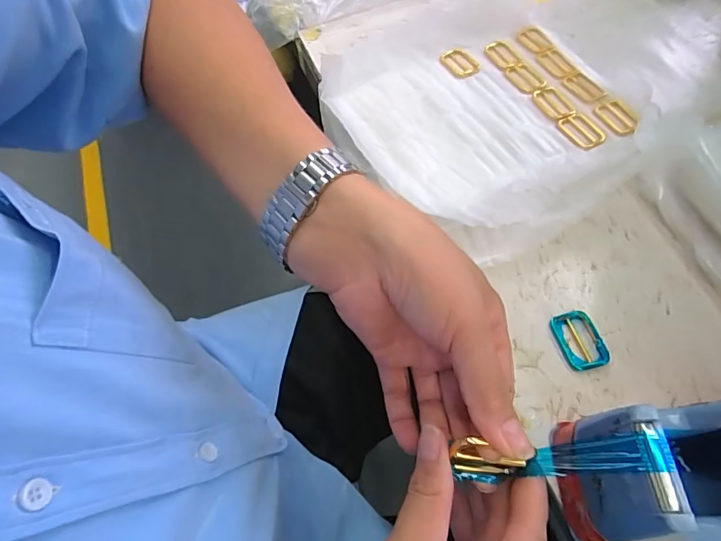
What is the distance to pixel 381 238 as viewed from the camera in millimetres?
212

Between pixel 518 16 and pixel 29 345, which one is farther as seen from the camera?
pixel 518 16

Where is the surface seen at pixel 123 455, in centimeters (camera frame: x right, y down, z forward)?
(-10.5, 8.2, 19.4)

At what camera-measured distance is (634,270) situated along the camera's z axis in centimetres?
35.9

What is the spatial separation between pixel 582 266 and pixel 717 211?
10.3cm

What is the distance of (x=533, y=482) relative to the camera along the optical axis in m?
0.222

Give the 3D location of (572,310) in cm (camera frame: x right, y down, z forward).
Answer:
(16.7, 3.1, 34.4)

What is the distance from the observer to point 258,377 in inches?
15.75

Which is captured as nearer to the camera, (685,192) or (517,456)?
(517,456)

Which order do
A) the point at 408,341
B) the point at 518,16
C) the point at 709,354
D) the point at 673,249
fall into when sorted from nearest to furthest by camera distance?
1. the point at 408,341
2. the point at 709,354
3. the point at 673,249
4. the point at 518,16

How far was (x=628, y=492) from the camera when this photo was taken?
0.707 feet

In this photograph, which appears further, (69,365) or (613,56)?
(613,56)

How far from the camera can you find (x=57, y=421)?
17.2cm

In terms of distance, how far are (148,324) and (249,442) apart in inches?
3.89

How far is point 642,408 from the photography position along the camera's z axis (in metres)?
0.217

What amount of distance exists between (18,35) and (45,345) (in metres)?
0.146

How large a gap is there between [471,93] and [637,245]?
22.6cm

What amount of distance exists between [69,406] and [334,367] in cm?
25.7

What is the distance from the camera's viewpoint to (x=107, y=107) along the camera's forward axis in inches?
10.94

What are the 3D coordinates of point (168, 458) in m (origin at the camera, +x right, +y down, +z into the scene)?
(-0.095, 0.093, 0.216)

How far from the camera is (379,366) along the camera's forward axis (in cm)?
28.5

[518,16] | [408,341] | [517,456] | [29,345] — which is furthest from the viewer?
[518,16]

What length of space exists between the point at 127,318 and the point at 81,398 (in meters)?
0.044
